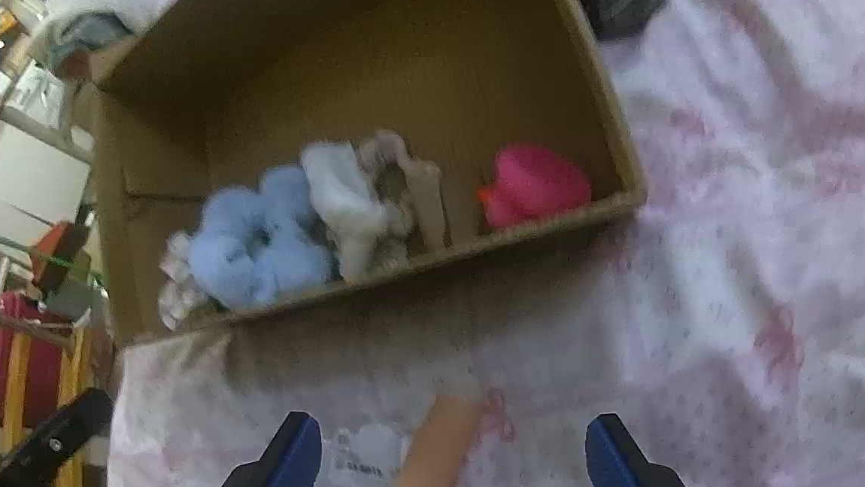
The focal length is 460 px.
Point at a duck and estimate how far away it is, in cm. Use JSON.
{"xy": [534, 187], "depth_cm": 18.6}
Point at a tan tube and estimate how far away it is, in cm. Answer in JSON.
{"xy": [441, 461], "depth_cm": 18.8}
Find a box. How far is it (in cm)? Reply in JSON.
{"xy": [383, 6], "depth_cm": 24.0}
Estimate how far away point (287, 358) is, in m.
0.251
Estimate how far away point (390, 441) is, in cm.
20.5
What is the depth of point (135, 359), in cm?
31.9
